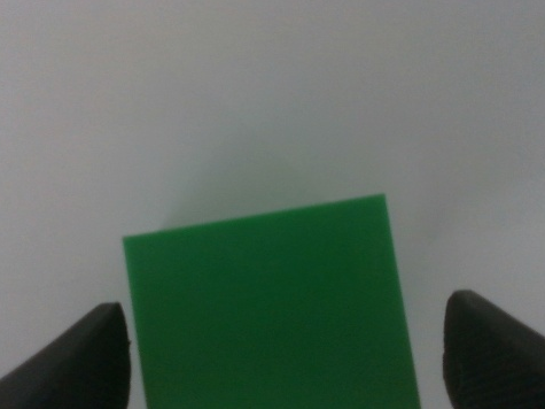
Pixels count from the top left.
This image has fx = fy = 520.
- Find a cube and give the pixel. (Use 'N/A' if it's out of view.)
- (269, 308)
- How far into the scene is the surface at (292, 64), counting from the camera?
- approx. 0.16m
